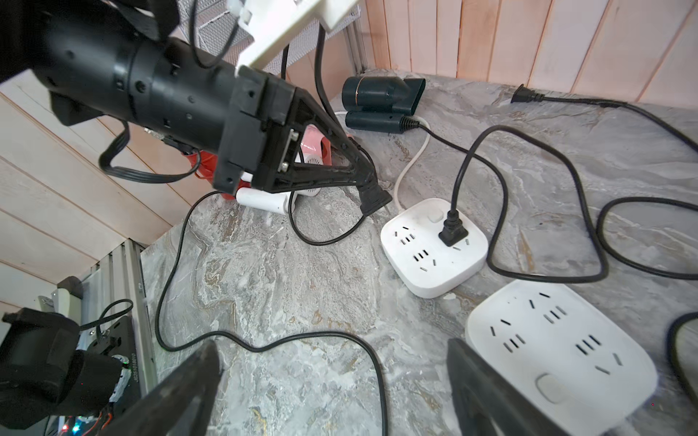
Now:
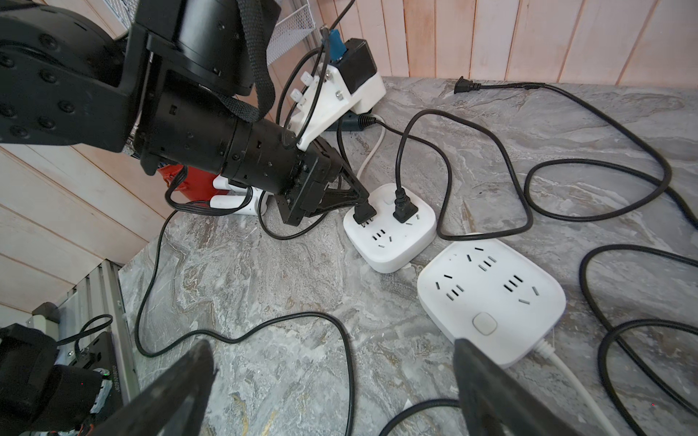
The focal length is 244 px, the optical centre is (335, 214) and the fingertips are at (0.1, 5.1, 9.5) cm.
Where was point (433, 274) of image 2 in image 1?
[488, 316]
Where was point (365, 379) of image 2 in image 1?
[400, 421]
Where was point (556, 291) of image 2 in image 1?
[645, 364]
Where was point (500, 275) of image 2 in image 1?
[571, 332]
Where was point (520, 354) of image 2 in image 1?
[596, 433]
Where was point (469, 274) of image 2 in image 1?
[532, 323]
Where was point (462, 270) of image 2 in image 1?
[524, 317]
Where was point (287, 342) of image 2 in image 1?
[313, 361]
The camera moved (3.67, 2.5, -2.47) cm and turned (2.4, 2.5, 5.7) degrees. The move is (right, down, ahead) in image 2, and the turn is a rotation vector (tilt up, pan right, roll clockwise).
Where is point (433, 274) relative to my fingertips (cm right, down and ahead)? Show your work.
Same point in image 1: (488, 316)
Lens distortion: small
Corrected for the turn = (488, 316) rotated by (-2.4, -2.5, -5.7) degrees = (486, 310)
Disparity in x = 486 − 433 = 53 px
Pixels from centre = 486 − 335 = 151 px
Depth = (focal length × move right − pixels from centre × move ahead) ÷ disparity = (244 × 3.67 − 151 × (-2.47)) ÷ 53 = (895.48 − (-372.97)) ÷ 53 = 1268.45 ÷ 53 = 23.9 cm
Right of the camera ≈ 9.8 cm
Down from the camera ≈ 5.4 cm
Offset = (right, down, depth) − fingertips = (9.8, 5.4, 23.9) − (0.1, 5.1, 9.5) = (9.7, 0.3, 14.4) cm
Between the fingers? no
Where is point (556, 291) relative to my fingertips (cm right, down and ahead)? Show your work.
Same point in image 1: (645, 364)
Lens distortion: small
Corrected for the turn = (645, 364) rotated by (-2.4, -2.5, -5.7) degrees = (638, 339)
Disparity in x = 638 − 556 = 82 px
Pixels from centre = 638 − 335 = 303 px
Depth = (focal length × move right − pixels from centre × move ahead) ÷ disparity = (244 × 3.67 − 303 × (-2.47)) ÷ 82 = (895.48 − (-748.41)) ÷ 82 = 1643.89 ÷ 82 = 20.0 cm
Right of the camera ≈ 18.3 cm
Down from the camera ≈ 5.9 cm
Offset = (right, down, depth) − fingertips = (18.3, 5.9, 20.0) − (0.1, 5.1, 9.5) = (18.2, 0.8, 10.5) cm
Between the fingers? no
